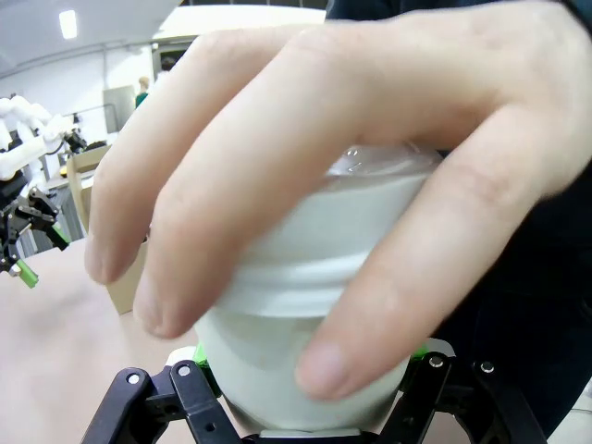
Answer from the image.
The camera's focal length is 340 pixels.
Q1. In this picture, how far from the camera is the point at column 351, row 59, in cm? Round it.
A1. Roughly 6 cm

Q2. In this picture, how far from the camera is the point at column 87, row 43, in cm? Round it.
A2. Roughly 416 cm

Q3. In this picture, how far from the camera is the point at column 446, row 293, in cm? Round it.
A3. Roughly 6 cm

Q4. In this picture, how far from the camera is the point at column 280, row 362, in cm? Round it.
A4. Roughly 9 cm

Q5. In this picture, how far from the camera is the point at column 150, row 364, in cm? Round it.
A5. Roughly 33 cm

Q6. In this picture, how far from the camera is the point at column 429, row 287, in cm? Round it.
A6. Roughly 6 cm

